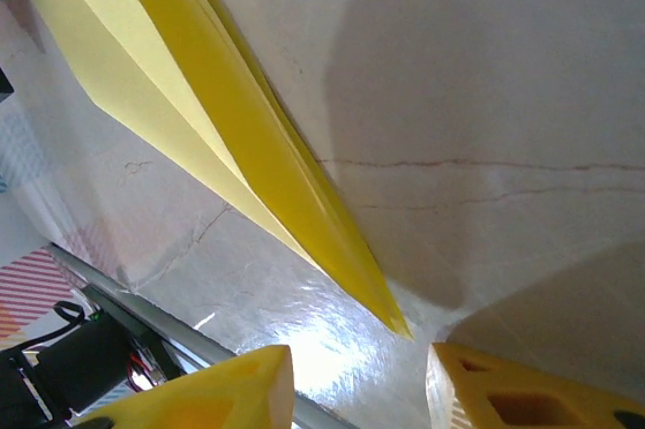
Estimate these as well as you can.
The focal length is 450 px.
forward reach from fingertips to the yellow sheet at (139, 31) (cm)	3.5
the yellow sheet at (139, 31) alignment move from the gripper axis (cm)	left 4.8, then up 6.2
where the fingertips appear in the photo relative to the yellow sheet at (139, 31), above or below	below
